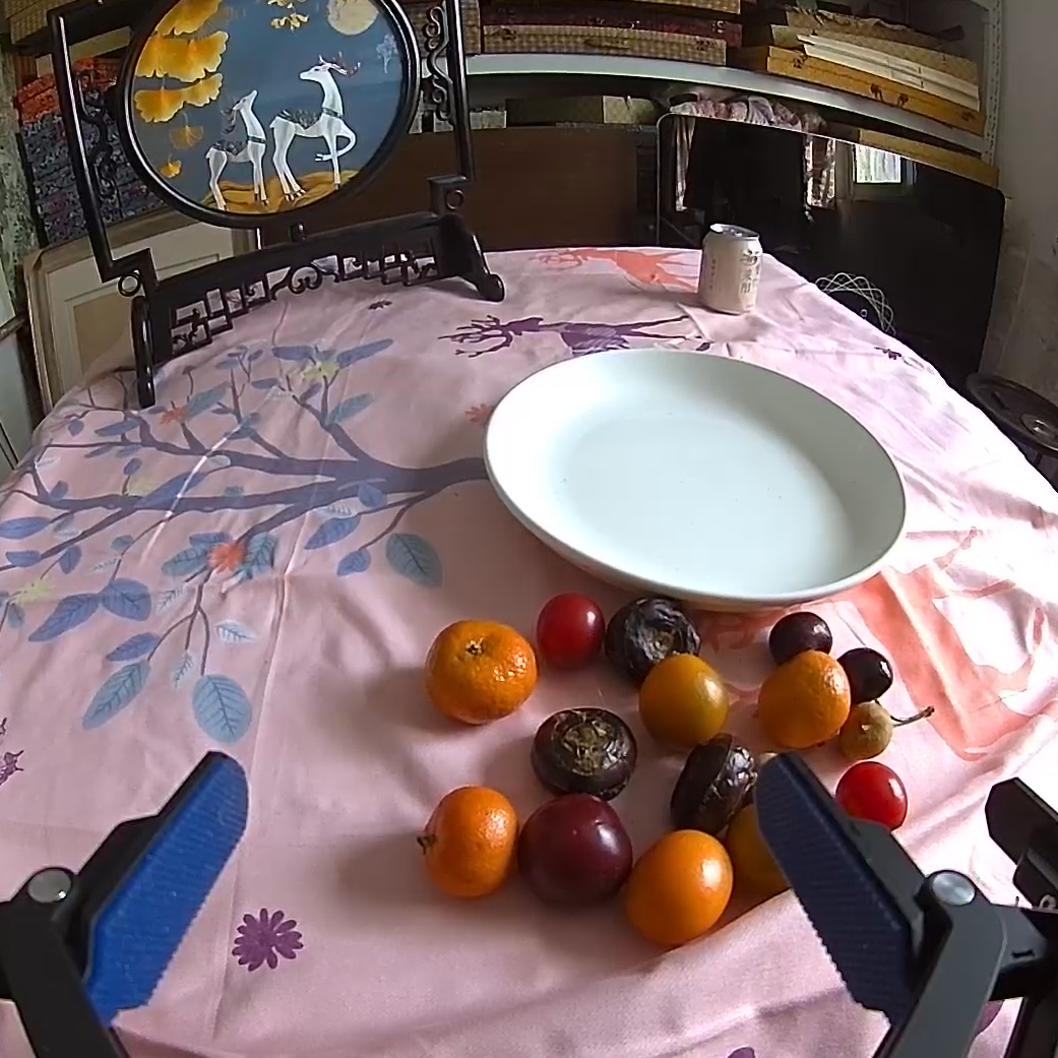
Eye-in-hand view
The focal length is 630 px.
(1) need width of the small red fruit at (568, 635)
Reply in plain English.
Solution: I'd say 1.2 in.
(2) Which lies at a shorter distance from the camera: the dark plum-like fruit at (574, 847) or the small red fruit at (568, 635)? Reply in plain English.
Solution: I'd say the dark plum-like fruit.
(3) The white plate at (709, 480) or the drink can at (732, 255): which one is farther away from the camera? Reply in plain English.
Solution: Farther: the drink can
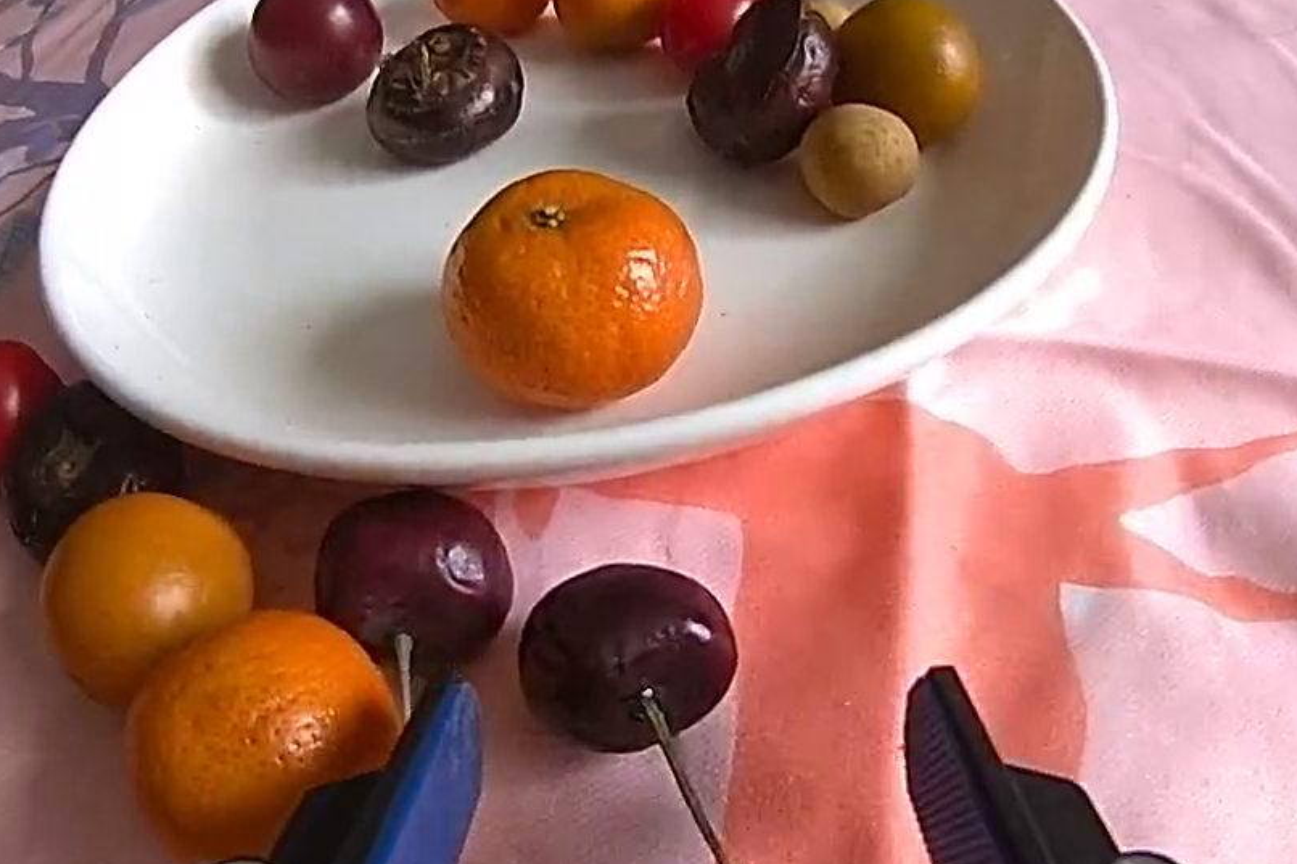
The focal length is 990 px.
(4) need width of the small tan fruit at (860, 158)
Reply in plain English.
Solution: I'd say 1.0 in.
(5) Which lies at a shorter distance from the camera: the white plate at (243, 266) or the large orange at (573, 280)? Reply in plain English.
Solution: I'd say the large orange.
